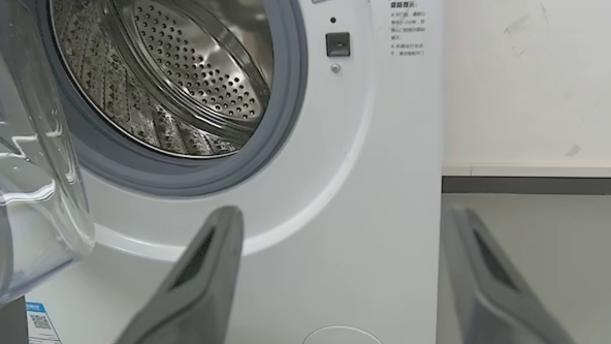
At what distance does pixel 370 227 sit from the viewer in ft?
1.758

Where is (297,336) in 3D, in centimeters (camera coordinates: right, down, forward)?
(-1.0, 20.6, 63.5)

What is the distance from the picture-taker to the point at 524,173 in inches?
42.51

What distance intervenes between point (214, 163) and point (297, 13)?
0.191 metres

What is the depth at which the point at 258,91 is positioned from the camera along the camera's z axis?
899 mm

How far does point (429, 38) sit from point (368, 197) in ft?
0.552

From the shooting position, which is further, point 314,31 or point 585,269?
point 585,269

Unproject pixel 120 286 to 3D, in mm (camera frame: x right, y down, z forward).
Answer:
(-237, 146, 658)

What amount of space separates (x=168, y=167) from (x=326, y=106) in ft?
0.680

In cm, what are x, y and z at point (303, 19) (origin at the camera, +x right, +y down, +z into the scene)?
(-0.2, -14.0, 47.2)

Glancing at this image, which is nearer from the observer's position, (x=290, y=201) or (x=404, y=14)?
(x=404, y=14)

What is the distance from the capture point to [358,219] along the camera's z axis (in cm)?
53.4

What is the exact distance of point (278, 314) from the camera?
624 millimetres

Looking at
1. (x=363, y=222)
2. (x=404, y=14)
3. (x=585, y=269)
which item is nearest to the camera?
(x=404, y=14)

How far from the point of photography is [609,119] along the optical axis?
99.6cm

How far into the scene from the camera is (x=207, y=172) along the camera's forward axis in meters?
0.571

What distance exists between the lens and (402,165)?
494 mm

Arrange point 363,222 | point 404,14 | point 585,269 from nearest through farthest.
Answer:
1. point 404,14
2. point 363,222
3. point 585,269

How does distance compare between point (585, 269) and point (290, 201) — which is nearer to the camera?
point (290, 201)

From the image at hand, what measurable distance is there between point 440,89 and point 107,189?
39.8 cm

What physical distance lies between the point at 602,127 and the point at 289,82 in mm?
797

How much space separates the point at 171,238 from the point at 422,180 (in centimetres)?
30.8

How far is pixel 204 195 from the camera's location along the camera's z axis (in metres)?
0.584
